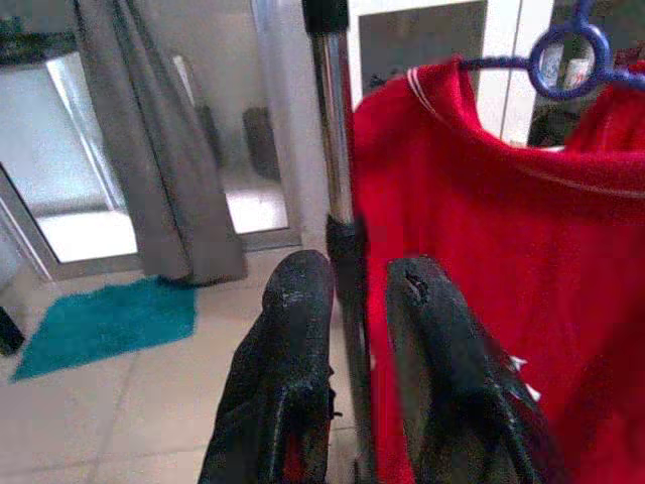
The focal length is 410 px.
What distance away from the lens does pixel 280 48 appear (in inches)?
40.23

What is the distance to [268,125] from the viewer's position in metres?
1.20

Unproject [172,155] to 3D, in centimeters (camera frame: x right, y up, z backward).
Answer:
(-38.0, 22.1, -101.2)

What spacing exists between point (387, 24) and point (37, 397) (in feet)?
3.83

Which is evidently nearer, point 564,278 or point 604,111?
point 604,111

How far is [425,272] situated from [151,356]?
1160 mm

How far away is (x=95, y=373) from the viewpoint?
3.496 feet

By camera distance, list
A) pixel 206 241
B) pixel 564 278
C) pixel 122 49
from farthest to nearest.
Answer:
pixel 206 241
pixel 122 49
pixel 564 278

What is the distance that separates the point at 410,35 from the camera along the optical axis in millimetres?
710

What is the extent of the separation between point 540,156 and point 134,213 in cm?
107.9

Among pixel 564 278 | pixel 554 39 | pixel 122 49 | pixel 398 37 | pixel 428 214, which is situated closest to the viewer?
pixel 554 39

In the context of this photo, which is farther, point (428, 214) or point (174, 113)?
point (174, 113)

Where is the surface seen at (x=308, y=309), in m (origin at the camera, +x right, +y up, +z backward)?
(-0.003, -0.012, -0.075)

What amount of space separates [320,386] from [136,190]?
1104 mm

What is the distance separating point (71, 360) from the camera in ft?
3.63

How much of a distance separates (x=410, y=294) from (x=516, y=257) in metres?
0.21

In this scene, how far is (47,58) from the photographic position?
1.04 m

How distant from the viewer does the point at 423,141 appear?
0.27 m

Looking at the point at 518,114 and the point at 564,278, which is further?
the point at 518,114

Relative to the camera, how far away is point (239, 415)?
0.06m

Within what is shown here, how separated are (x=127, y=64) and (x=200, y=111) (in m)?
0.23

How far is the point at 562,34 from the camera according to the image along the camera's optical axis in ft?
0.63

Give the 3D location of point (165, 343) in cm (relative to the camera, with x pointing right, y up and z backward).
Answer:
(-44.0, -27.0, -112.5)
